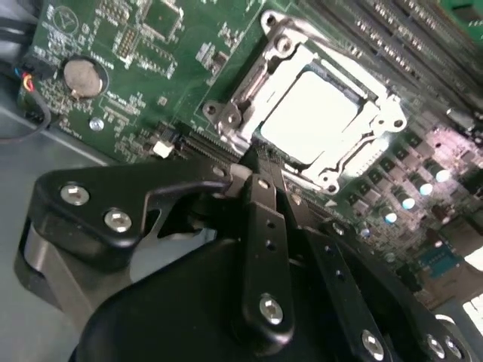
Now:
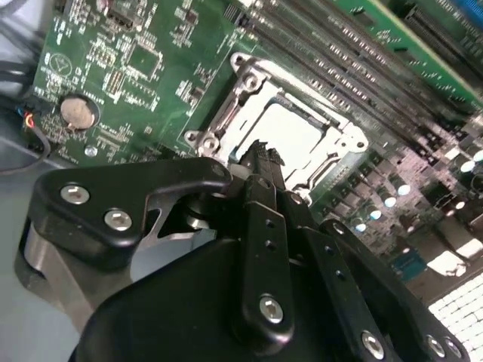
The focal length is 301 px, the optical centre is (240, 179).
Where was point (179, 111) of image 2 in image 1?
[199, 79]
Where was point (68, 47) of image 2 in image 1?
[74, 0]
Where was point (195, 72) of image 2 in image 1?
[220, 34]
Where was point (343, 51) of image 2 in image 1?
[390, 12]
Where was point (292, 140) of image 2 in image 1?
[325, 115]
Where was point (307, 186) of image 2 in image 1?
[336, 170]
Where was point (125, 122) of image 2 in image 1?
[137, 91]
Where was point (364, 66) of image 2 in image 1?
[411, 31]
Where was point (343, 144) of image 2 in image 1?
[381, 122]
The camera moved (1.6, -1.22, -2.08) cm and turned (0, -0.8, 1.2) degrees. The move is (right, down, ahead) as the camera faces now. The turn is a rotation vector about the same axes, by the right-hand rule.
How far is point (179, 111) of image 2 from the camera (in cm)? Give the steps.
In image 1: (199, 79)
Lens distortion: small
With the camera's turn undone = (199, 79) rotated by (0, 0.8, -1.2) degrees = (201, 80)
Parallax in y = 80 - 111 = -31 px
Pixels from centre = 80 - 179 = -99 px
Depth = (focal length · move down - pixels from centre · move ahead) / parallax = (301 · (-1.22) - (-99) · (-2.08)) / (-31) = (-367.22 - 205.92) / (-31) = -573.14 / (-31) = 18.5 cm
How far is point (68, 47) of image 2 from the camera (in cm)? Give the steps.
In image 1: (74, 0)
Lens distortion: small
With the camera's turn undone = (74, 0) rotated by (0, 0.8, -1.2) degrees = (76, 5)
Parallax in y = 5 - 47 = -42 px
Pixels from centre = 5 - 179 = -174 px
Depth = (focal length · move down - pixels from centre · move ahead) / parallax = (301 · (-1.22) - (-174) · (-2.08)) / (-42) = (-367.22 - 361.92) / (-42) = -729.14 / (-42) = 17.4 cm
